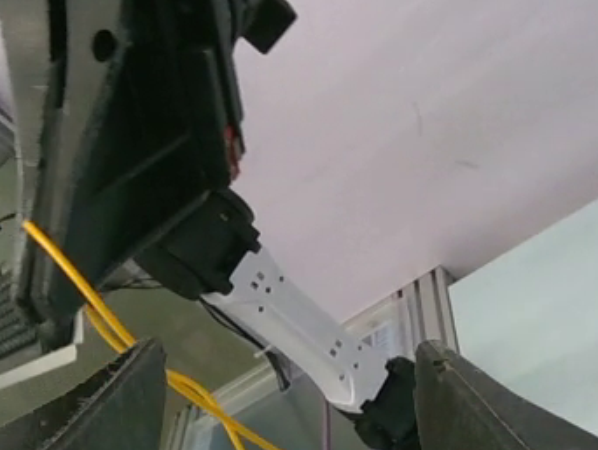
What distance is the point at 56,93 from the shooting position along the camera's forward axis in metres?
0.212

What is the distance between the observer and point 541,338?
772 millimetres

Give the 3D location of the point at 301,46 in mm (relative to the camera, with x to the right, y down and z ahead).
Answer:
(3, -215, 842)

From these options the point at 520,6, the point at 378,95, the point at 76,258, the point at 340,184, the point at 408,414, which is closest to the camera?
the point at 76,258

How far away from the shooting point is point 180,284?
58.3 centimetres

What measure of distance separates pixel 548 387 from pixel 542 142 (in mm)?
329

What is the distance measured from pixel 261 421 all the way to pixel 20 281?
912mm

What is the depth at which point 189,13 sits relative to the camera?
0.241 m

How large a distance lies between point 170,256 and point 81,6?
372mm

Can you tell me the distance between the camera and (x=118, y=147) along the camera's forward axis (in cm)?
22.3

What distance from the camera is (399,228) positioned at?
97.6cm

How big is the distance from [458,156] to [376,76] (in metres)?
0.156

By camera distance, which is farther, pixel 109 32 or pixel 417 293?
pixel 417 293

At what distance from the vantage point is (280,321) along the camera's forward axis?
615mm

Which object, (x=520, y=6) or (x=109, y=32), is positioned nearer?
(x=109, y=32)

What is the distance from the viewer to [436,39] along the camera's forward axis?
2.706 feet

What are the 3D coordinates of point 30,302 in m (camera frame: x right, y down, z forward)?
(-0.078, 0.022, 0.197)

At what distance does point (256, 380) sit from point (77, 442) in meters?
1.086

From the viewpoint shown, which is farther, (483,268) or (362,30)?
(483,268)

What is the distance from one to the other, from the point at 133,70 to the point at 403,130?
693 millimetres

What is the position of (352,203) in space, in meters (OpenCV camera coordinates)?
(0.074, -0.028, 0.959)

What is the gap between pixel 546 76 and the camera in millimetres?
838

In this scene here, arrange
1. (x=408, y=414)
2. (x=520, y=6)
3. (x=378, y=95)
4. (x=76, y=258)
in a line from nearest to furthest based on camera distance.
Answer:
(x=76, y=258) < (x=408, y=414) < (x=520, y=6) < (x=378, y=95)
